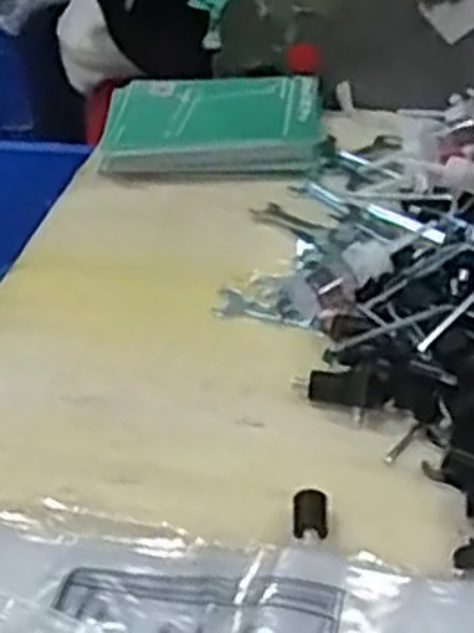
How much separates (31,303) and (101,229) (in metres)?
0.096

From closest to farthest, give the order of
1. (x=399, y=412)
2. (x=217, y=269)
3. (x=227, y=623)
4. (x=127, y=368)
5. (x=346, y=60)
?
(x=227, y=623)
(x=399, y=412)
(x=127, y=368)
(x=217, y=269)
(x=346, y=60)

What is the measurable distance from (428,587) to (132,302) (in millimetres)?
330

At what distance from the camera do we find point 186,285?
75.9cm

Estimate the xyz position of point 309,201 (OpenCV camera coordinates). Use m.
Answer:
(0.059, -0.094, 0.827)

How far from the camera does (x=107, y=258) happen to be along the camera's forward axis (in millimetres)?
797

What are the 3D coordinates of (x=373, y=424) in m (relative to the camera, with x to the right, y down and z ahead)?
(0.084, 0.066, 0.619)

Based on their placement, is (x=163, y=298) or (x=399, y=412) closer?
(x=399, y=412)

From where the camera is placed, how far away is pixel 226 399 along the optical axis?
0.650m

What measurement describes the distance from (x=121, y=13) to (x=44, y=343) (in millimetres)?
1001

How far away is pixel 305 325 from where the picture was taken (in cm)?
70.4

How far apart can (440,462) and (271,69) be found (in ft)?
1.584

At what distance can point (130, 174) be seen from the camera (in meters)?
0.861

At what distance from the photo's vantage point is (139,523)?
0.578 m

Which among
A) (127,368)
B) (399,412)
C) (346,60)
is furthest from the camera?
(346,60)

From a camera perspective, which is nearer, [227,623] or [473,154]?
[227,623]

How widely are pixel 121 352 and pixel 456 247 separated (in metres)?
0.243

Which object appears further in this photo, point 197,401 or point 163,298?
point 163,298

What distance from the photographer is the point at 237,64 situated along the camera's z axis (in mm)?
946

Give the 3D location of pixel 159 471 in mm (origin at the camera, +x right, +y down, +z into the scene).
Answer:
(-47, 94, 616)

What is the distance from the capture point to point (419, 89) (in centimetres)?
90.5

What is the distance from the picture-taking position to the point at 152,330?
0.722 metres

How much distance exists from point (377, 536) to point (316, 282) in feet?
0.695
